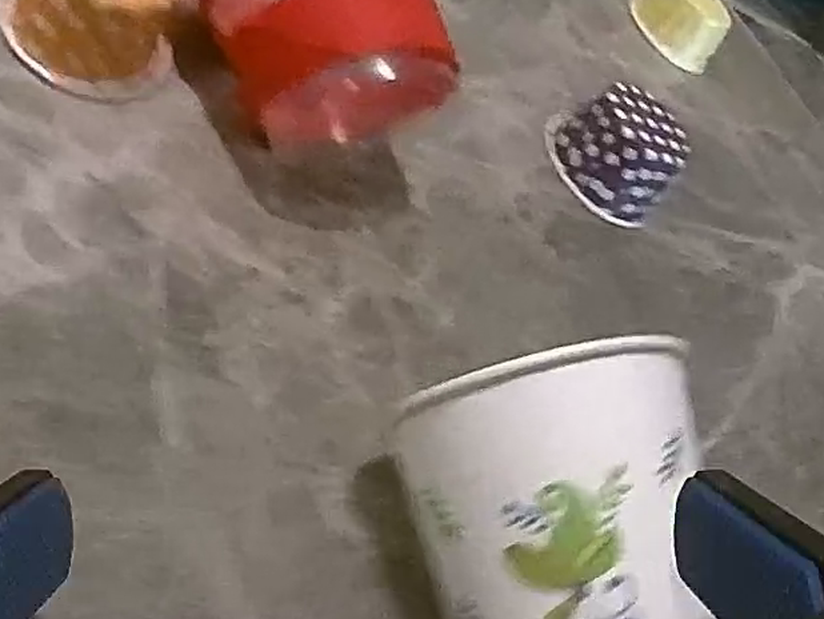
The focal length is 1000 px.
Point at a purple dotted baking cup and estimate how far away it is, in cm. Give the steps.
Position in the image: (619, 154)
Edge pixels: (579, 109), (663, 193)
Size in the image = √((663 - 579)² + (193 - 109)²) = 119 px
Physical size ≈ 4.1 cm
Distance = focal length × physical size / size in the image = 1000 × 4.1 / 119 = 34.5 cm
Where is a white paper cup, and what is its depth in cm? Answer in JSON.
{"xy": [544, 472], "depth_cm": 17.3}
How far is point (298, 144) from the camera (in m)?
0.271
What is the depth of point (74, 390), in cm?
20.2
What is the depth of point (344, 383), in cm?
24.1
